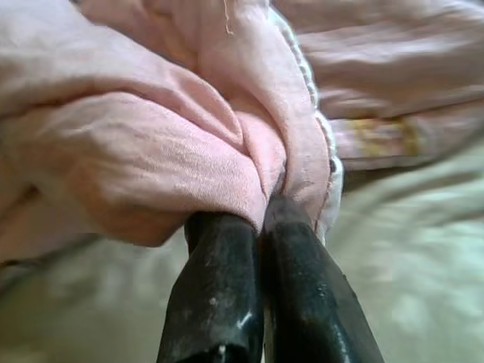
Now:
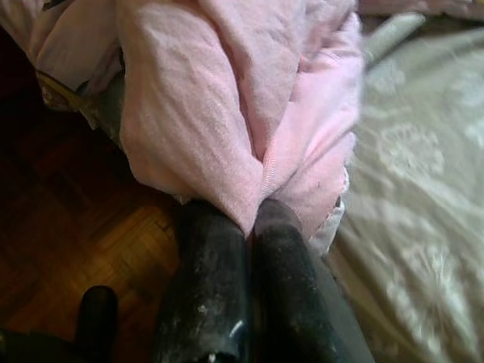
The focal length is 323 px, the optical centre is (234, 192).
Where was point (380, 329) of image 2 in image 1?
out of view
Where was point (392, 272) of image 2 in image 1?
out of view
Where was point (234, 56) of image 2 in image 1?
moved
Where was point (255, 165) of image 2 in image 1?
moved
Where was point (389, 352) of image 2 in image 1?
out of view
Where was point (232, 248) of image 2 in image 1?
on the gripper
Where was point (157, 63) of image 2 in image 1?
moved
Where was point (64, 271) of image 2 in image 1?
out of view
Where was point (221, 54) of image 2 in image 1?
moved
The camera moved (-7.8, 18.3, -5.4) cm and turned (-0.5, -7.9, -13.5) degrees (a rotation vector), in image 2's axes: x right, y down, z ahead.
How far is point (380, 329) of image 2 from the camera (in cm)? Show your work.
Match in image 1: out of view, so can't triangulate
Depth by eye: about 27.6 cm
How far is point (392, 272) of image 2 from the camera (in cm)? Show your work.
Match in image 1: out of view, so can't triangulate
Depth by eye: about 26.5 cm
